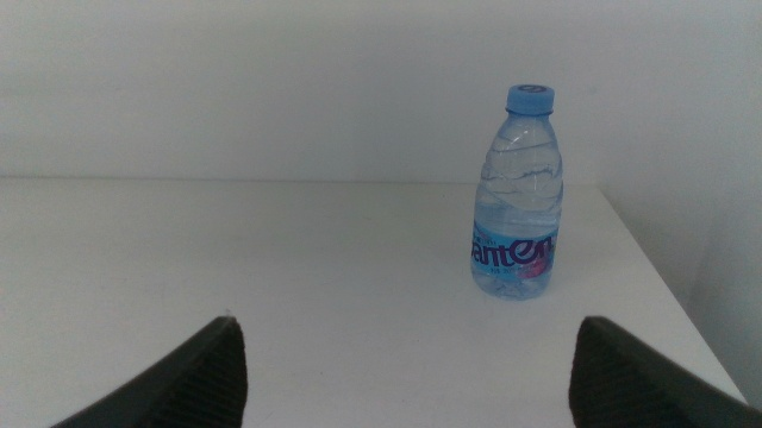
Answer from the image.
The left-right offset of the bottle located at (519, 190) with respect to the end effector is 9.6 cm to the right.
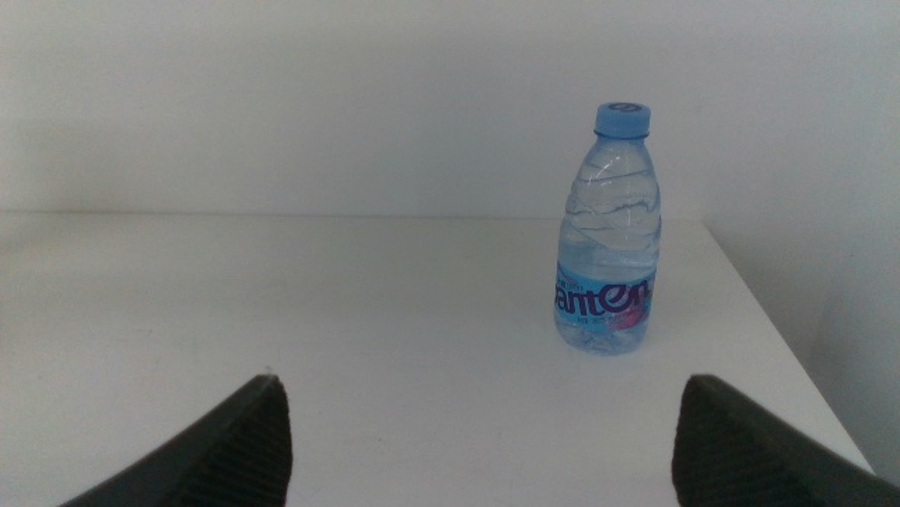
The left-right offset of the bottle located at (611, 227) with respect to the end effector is 9.5 cm to the right.
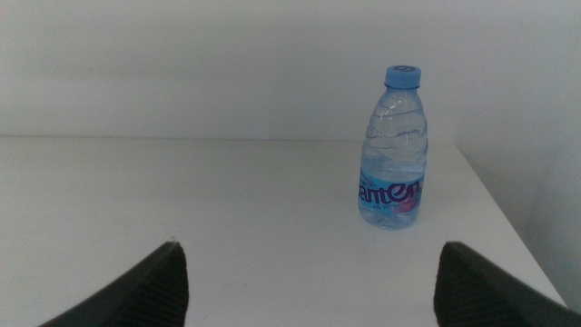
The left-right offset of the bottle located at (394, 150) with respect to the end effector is 9.5 cm to the right.
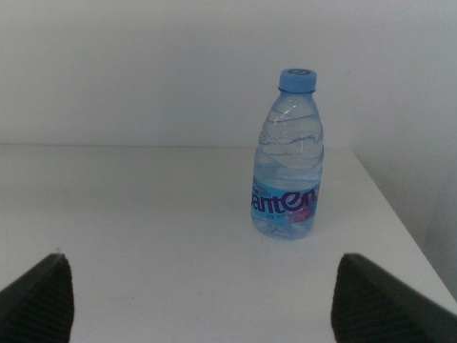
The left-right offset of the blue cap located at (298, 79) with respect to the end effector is 9.5 cm to the right.
